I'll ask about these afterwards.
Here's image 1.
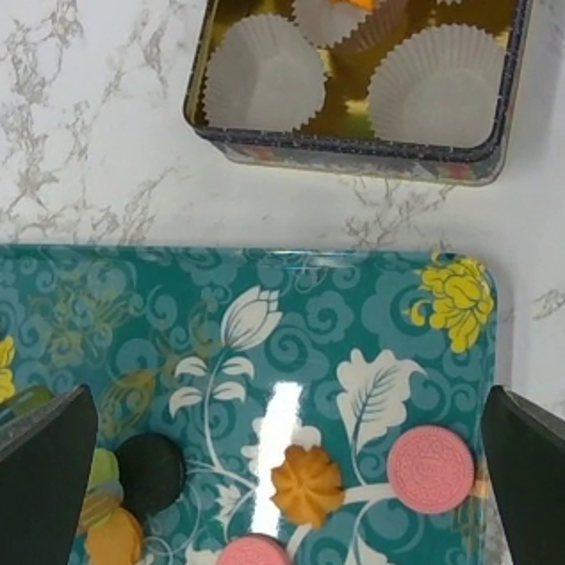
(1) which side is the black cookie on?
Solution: left
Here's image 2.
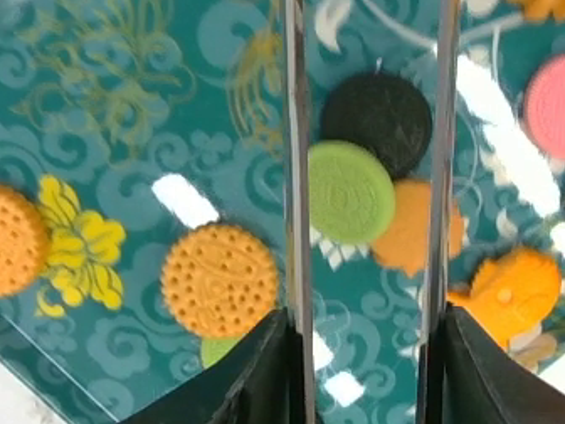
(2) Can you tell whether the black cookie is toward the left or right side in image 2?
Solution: right
